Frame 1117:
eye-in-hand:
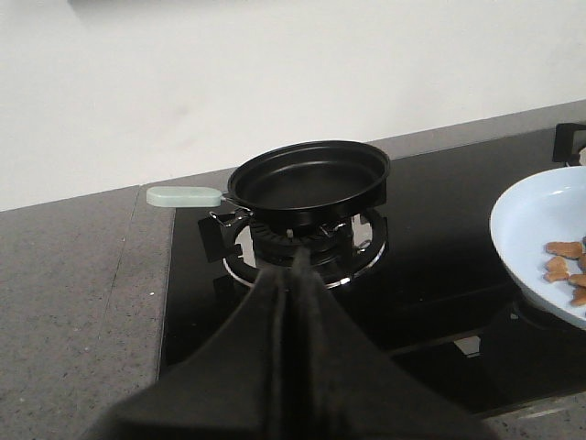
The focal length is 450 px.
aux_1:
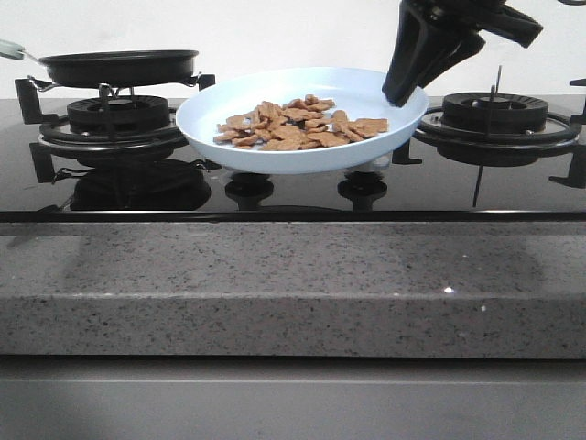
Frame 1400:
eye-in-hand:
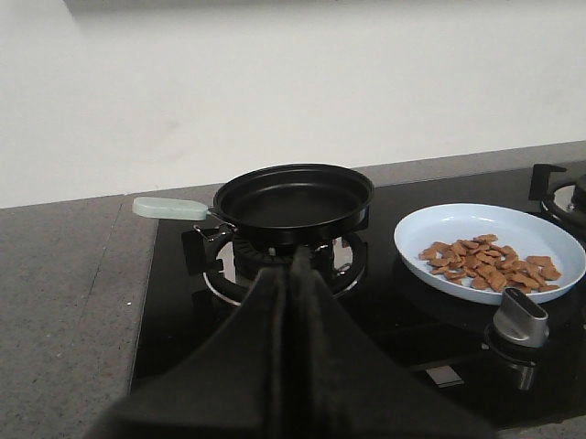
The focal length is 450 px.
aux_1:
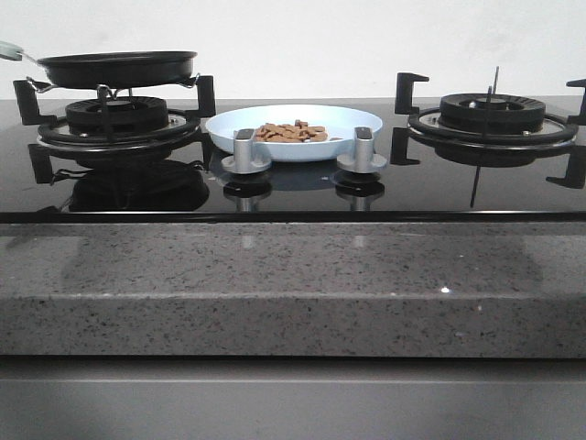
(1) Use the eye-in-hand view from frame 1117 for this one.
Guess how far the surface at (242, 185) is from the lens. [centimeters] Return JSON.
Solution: {"answer_cm": 48.1}
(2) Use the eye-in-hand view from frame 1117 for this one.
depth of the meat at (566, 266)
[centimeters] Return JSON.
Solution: {"answer_cm": 36.4}
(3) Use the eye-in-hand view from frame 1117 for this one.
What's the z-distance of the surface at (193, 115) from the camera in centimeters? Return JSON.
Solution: {"answer_cm": 68.3}
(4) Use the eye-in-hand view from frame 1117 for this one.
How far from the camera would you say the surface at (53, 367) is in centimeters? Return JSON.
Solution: {"answer_cm": 38.3}
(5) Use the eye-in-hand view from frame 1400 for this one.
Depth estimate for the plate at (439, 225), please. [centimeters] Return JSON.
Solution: {"answer_cm": 54.1}
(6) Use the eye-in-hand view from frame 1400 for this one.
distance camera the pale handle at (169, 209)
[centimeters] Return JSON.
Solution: {"answer_cm": 38.2}
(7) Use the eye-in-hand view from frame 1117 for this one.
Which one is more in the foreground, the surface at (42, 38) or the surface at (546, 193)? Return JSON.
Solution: {"answer": "surface at (546, 193)"}
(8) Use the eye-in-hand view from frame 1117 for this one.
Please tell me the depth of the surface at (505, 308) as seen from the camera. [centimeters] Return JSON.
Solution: {"answer_cm": 37.2}
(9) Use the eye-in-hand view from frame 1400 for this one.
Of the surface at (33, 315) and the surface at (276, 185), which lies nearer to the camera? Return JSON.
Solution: {"answer": "surface at (33, 315)"}
